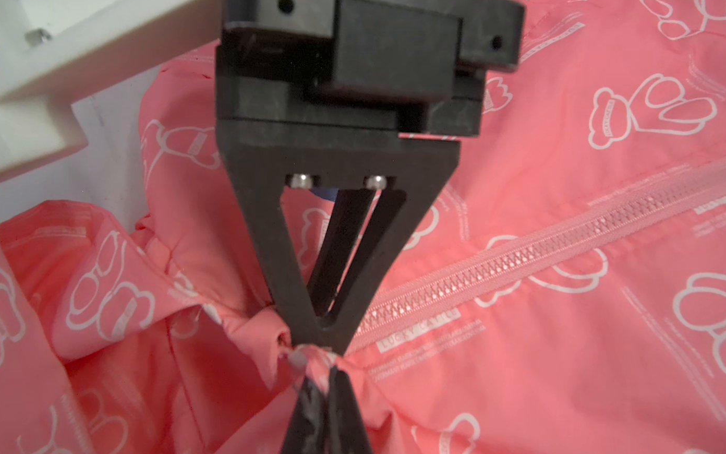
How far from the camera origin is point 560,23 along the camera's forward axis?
0.230m

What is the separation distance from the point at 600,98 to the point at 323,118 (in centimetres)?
19.1

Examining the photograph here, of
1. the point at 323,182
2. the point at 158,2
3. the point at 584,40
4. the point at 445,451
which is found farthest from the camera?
the point at 584,40

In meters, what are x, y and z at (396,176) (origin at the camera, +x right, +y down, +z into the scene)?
(0.009, -0.014, 0.104)

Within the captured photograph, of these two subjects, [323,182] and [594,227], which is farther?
[594,227]

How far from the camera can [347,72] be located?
0.235 feet

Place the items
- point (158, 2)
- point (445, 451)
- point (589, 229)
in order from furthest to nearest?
point (589, 229) > point (445, 451) > point (158, 2)

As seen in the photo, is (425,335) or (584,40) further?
(584,40)

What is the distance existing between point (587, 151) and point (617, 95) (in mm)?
46

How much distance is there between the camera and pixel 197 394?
16.4 centimetres

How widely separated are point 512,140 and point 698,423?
12.9cm

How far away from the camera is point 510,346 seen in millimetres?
164

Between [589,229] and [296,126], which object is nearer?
[296,126]

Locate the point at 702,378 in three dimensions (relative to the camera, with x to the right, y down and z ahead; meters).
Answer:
(0.134, 0.055, 0.158)

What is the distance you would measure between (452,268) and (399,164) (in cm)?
8.4

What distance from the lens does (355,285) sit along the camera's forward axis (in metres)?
0.125

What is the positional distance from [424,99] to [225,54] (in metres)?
0.048

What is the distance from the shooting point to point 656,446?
156 millimetres

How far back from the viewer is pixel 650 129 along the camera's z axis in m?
0.202

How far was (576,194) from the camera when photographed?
185 mm

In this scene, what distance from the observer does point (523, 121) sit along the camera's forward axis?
191mm

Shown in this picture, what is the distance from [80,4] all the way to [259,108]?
5.1cm

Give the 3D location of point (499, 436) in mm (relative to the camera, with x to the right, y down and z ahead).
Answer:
(53, 77, 153)
